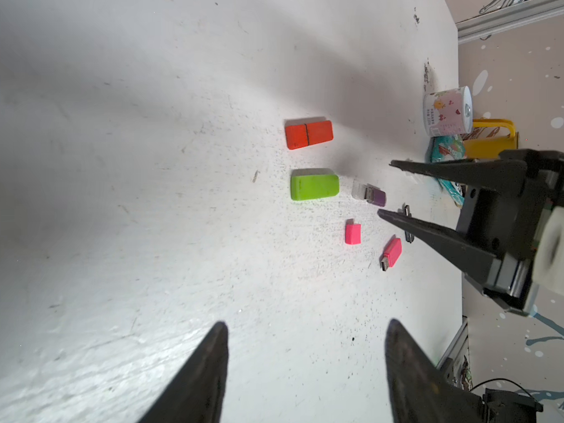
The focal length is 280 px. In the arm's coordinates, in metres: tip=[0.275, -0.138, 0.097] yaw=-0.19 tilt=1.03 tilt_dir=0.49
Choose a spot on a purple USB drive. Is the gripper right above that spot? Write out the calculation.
Purple USB drive: at (378, 198)
Spot straight below the gripper: (179, 288)
Error right in the picture ≈ 0.228 m
Error up in the picture ≈ 0.046 m
Picture right, in the arm's axes = (cos(yaw), sin(yaw)) = (cos(-0.19), sin(-0.19)) = (0.982, -0.189)
Picture up, in the arm's axes = (-sin(yaw), cos(yaw)) = (0.189, 0.982)
Move = error right × picture right + error up × picture up = 0.228 × (0.982, -0.189) + 0.046 × (0.189, 0.982) = (0.233, 0.002) m
Goal = tip + move = (0.275, -0.138) + (0.233, 0.002) = (0.508, -0.136) m
Length of the move = √(0.233² + 0.002²) = 0.233 m
Lined up (within 0.02 m)? 0.233 ≥ 0.02, so no
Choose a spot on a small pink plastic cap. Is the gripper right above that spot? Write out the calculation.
Small pink plastic cap: at (352, 233)
Spot straight below the gripper: (179, 288)
Error right in the picture ≈ 0.167 m
Error up in the picture ≈ 0.014 m
Picture right, in the arm's axes = (cos(yaw), sin(yaw)) = (cos(-0.19), sin(-0.19)) = (0.982, -0.189)
Picture up, in the arm's axes = (-sin(yaw), cos(yaw)) = (0.189, 0.982)
Move = error right × picture right + error up × picture up = 0.167 × (0.982, -0.189) + 0.014 × (0.189, 0.982) = (0.167, -0.018) m
Goal = tip + move = (0.275, -0.138) + (0.167, -0.018) = (0.442, -0.156) m
Length of the move = √(0.167² + (-0.018)²) = 0.168 m
Lined up (within 0.02 m)? 0.168 ≥ 0.02, so no
